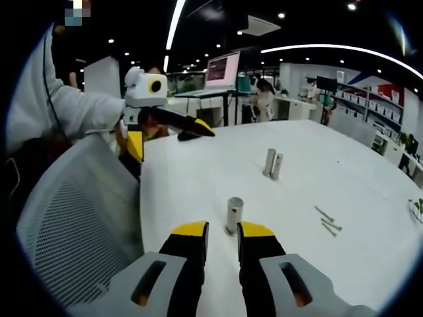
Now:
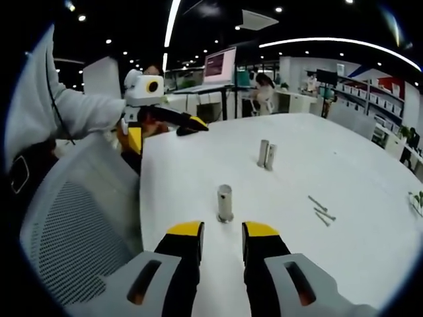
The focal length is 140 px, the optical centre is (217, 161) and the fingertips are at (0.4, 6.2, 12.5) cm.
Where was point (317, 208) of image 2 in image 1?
[323, 218]
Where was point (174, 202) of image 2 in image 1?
[177, 210]
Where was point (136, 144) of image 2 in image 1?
[136, 149]
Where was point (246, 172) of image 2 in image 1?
[252, 181]
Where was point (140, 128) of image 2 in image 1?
[141, 132]
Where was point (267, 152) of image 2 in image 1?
[273, 161]
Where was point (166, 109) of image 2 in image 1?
[170, 112]
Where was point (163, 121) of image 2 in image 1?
[166, 124]
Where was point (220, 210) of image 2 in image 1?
[229, 222]
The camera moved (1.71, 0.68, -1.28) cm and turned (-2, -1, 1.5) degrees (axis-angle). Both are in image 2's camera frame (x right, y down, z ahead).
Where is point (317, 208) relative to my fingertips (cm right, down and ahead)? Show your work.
Same point in image 1: (323, 218)
Lens distortion: too large to triangulate
Depth by eye ≈ 20.2 cm
Right of the camera ≈ 18.4 cm
Down from the camera ≈ 8.8 cm
Offset = (right, down, depth) - fingertips = (18.4, 8.8, 20.2) - (0.4, 6.2, 12.5) = (18.0, 2.6, 7.7) cm
Would the fingertips close on that exact spot? no
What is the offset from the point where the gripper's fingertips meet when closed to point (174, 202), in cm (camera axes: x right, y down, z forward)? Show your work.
Same point in image 1: (177, 210)
Lens distortion: small
Without the rotation = (177, 210) rotated by (2, 1, -1.5) degrees = (181, 205)
Disparity in x = 181 - 174 = 7 px, too small to triangulate
Depth by eye ≈ 24.3 cm
Right of the camera ≈ -8.0 cm
Down from the camera ≈ 7.7 cm
Offset = (right, down, depth) - fingertips = (-8.0, 7.7, 24.3) - (0.4, 6.2, 12.5) = (-8.4, 1.5, 11.8) cm
Would the fingertips close on that exact spot? no
